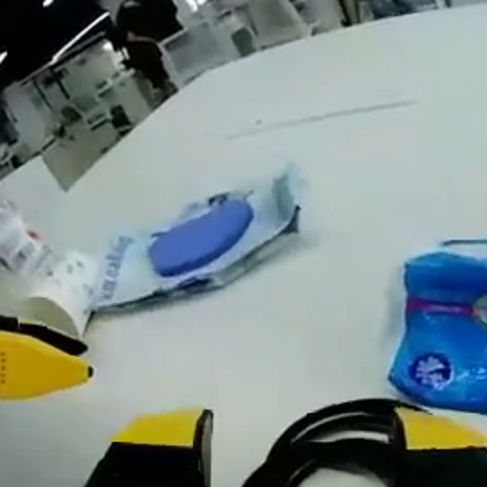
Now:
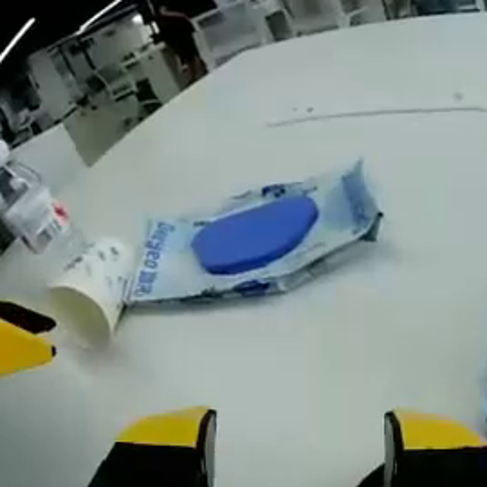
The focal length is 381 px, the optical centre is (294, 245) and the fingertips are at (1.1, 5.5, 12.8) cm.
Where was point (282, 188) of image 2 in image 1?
[225, 196]
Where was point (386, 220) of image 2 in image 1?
[304, 213]
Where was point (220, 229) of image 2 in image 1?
[171, 237]
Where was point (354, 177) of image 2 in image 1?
[285, 179]
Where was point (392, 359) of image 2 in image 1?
[309, 338]
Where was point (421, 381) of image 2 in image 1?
[335, 355]
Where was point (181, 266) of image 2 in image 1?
[137, 272]
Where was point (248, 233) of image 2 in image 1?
[193, 238]
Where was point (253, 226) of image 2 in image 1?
[198, 231]
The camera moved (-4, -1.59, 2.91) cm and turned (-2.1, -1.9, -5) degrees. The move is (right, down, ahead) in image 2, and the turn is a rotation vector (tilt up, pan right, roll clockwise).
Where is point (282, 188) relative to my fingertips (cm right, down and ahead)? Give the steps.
In image 1: (225, 196)
Lens distortion: small
Without the rotation = (225, 196) rotated by (2.1, 1.9, 5) degrees = (243, 177)
Shift in x = 243 - 282 = -39 px
Pixels from centre = 243 - 294 = -51 px
Depth = (focal length * move right - pixels from centre * move ahead) / shift = (381 * (-4) - (-51) * 2.91) / (-39) = (-1524 - (-148.41)) / (-39) = -1375.59 / (-39) = 35.3 cm
Right of the camera = (x - centre x) * depth / focal length = (282 - 294) * 35.3 / 381 = -1.1 cm
Down from the camera = (y - centre y) * depth / focal length = (188 - 245) * 35.3 / 381 = -5.3 cm
Offset = (right, down, depth) - fingertips = (-1.1, -5.3, 35.3) - (1.1, 5.5, 12.8) = (-2.2, -10.8, 22.5) cm
Between the fingers? no
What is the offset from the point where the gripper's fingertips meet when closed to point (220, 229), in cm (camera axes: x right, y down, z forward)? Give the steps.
In image 1: (171, 237)
Lens distortion: too large to triangulate
Depth ≈ 32.3 cm
Right of the camera = (x - centre x) * depth / focal length = (220 - 294) * 32.3 / 381 = -6.3 cm
Down from the camera = (y - centre y) * depth / focal length = (229 - 245) * 32.3 / 381 = -1.4 cm
Offset = (right, down, depth) - fingertips = (-6.3, -1.4, 32.3) - (1.1, 5.5, 12.8) = (-7.4, -6.9, 19.5) cm
Between the fingers? no
